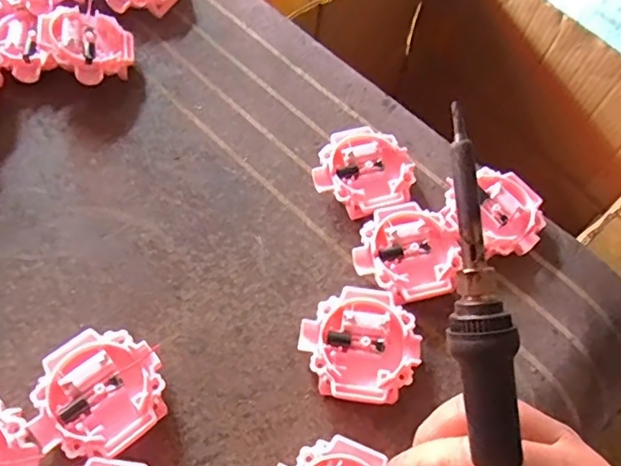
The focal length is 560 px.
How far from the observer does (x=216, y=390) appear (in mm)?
260

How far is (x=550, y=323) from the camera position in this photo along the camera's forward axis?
0.286 m

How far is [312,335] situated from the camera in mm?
267

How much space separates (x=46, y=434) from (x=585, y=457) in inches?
8.36

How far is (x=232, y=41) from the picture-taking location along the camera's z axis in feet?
1.214

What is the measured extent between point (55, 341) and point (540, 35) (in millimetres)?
658

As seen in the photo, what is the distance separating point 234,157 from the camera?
0.325 metres

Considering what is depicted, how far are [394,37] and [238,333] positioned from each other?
2.377 feet

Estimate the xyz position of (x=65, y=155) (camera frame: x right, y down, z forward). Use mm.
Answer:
(-138, -43, 318)

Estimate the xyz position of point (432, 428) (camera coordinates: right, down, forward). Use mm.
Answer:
(47, 76, 220)

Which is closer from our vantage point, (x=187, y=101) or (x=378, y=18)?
(x=187, y=101)

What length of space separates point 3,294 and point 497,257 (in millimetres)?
248

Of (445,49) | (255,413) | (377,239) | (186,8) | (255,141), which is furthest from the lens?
(445,49)

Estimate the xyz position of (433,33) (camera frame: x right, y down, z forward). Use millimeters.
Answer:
(182, -295, 828)

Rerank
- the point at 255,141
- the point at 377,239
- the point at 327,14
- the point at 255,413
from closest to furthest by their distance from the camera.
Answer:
1. the point at 255,413
2. the point at 377,239
3. the point at 255,141
4. the point at 327,14

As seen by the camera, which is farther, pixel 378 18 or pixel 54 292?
pixel 378 18

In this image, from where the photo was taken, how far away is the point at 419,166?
0.330 meters

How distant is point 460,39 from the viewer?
31.49 inches

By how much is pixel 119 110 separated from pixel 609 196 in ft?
2.154

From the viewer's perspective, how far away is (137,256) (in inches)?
11.39

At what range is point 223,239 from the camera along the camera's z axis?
29.8 cm

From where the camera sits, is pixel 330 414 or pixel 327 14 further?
pixel 327 14

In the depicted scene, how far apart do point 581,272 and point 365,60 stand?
70.5cm
